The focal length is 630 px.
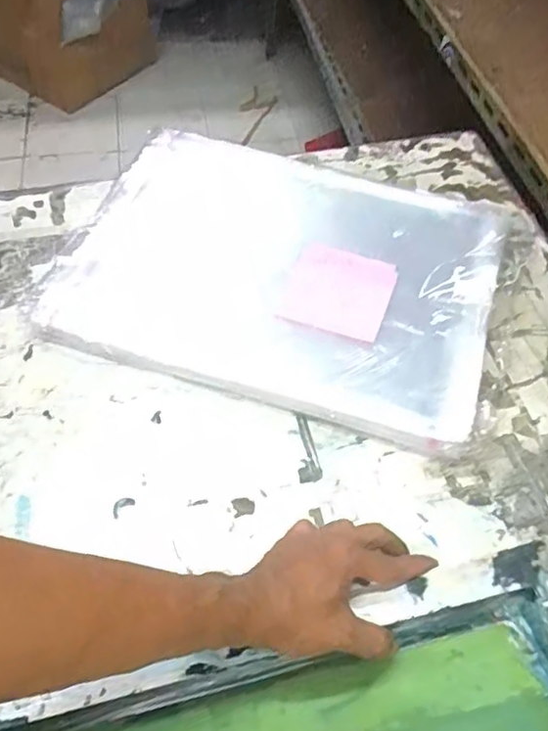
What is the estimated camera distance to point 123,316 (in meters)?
0.629

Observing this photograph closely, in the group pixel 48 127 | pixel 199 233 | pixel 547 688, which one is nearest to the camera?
pixel 547 688

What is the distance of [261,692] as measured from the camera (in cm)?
46.0

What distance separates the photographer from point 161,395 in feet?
1.976

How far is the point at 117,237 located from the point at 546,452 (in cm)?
46.9

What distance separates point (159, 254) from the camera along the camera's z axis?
0.658 m

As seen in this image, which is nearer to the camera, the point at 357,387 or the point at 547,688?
the point at 547,688

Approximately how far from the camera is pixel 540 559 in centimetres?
48.4

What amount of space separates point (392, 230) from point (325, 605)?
1.375 ft

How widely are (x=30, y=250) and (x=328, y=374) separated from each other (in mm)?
362

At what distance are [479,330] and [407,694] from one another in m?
0.334

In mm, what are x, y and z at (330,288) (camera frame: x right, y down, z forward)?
(57, -78, 643)

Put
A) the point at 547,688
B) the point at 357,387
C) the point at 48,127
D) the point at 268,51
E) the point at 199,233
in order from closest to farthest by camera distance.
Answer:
the point at 547,688, the point at 357,387, the point at 199,233, the point at 48,127, the point at 268,51

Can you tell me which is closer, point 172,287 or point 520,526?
point 520,526

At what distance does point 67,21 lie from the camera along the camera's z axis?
1.835 meters

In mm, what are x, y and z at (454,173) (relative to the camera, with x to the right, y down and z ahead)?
(223, -237, 786)

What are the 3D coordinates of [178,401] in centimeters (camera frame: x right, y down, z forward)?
(-9.1, 3.4, 60.1)

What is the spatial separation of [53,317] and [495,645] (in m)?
0.483

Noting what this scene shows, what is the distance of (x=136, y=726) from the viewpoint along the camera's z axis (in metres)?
0.445

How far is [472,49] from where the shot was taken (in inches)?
33.71

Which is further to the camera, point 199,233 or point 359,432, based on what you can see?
point 199,233

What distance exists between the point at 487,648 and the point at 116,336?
0.422 m

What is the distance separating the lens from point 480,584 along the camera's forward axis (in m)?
0.473
